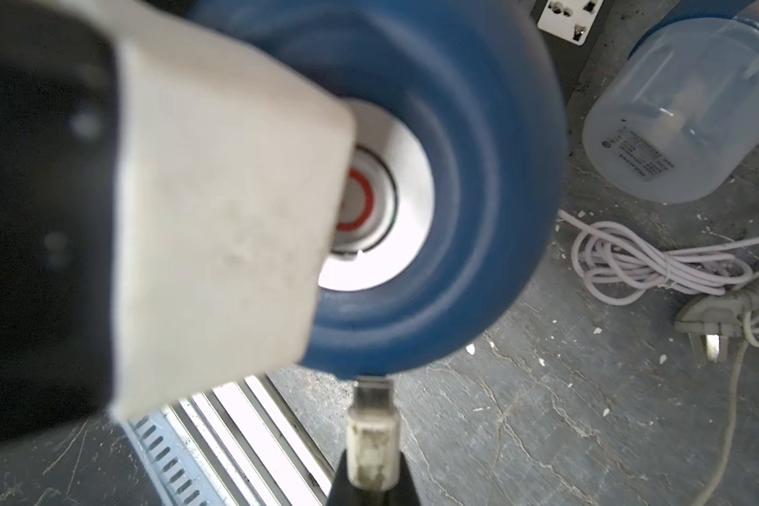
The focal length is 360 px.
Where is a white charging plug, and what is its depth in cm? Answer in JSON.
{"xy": [373, 435], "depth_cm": 7.4}
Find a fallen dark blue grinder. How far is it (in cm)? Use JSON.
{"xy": [719, 94], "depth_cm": 18.9}
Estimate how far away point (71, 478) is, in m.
0.331
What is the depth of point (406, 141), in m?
0.057
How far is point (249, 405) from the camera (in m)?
0.313
